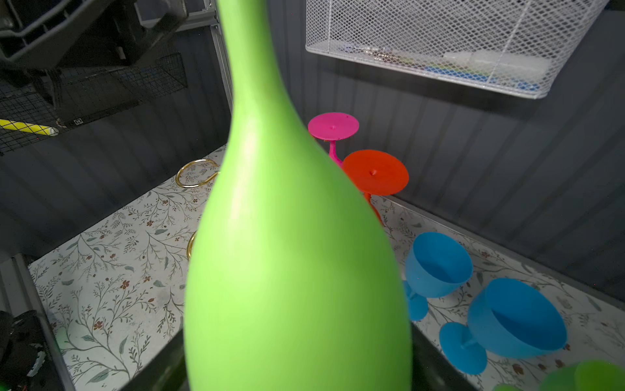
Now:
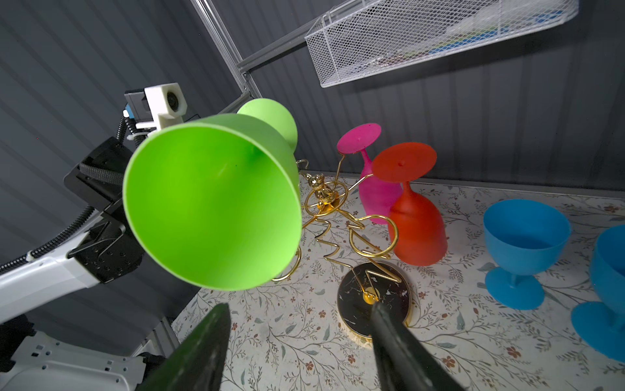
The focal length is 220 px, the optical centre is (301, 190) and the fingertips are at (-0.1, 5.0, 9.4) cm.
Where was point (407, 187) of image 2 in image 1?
[367, 197]
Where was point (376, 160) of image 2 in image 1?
[348, 159]
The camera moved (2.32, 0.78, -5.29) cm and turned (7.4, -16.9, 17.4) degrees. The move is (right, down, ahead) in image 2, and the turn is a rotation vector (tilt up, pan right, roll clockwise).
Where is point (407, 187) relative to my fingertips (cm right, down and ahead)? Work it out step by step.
Same point in image 1: (367, 197)
Lens distortion: small
Without the rotation = (367, 197) rotated by (-7.4, 16.9, -17.4) degrees = (451, 194)
Shift in x = 451 - 407 = 44 px
Pixels from centre = 451 - 301 = 150 px
Depth = (focal length × move right - pixels from centre × move ahead) / shift = (220 × 2.32 - 150 × (-5.29)) / 44 = (510.4 - (-793.5)) / 44 = 1303.9 / 44 = 29.6 cm
Right of the camera ≈ 14.4 cm
Down from the camera ≈ -0.4 cm
From the fingertips = (right, down, depth) - fingertips = (14.4, -0.4, 29.6) - (-0.1, 5.0, 9.4) = (14.5, -5.4, 20.2) cm
Is that point where the fingertips would close? no
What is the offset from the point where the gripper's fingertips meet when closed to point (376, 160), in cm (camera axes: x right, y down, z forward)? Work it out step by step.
Same point in image 1: (348, 159)
Lens distortion: small
Without the rotation = (348, 159) rotated by (-7.4, 16.9, -17.4) degrees = (412, 161)
Shift in x = 412 - 376 = 36 px
Pixels from centre = 412 - 301 = 111 px
Depth = (focal length × move right - pixels from centre × move ahead) / shift = (220 × 2.32 - 111 × (-5.29)) / 36 = (510.4 - (-587.19)) / 36 = 1097.59 / 36 = 30.5 cm
Right of the camera ≈ 10.5 cm
Down from the camera ≈ -3.9 cm
From the fingertips = (right, down, depth) - fingertips = (10.5, -3.9, 30.5) - (-0.1, 5.0, 9.4) = (10.6, -8.9, 21.1) cm
Is that point where the fingertips would close? no
